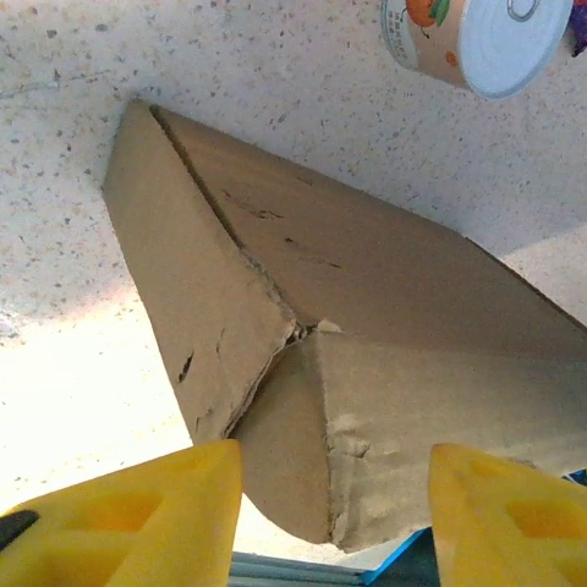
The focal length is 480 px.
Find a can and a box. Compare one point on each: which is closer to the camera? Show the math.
Can: at (488, 48), depth: about 23.2 cm
Box: at (341, 335), depth: about 11.9 cm
Compare the depths: 11.9 < 23.2
Answer: box
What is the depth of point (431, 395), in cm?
13.7
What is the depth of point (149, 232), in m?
0.176
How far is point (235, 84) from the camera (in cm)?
23.5
